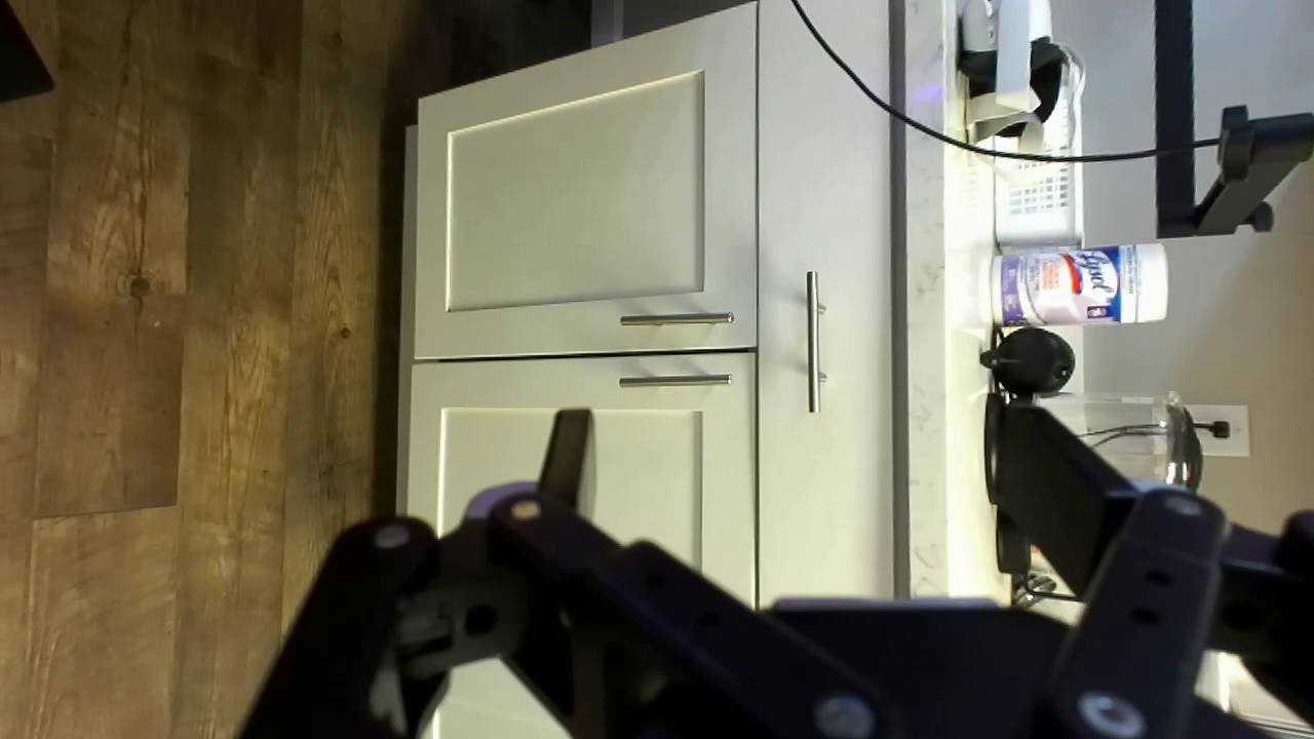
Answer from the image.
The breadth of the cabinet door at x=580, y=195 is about 41 cm.
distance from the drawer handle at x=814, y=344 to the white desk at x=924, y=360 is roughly 11 cm
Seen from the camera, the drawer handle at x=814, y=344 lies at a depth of 82 cm.
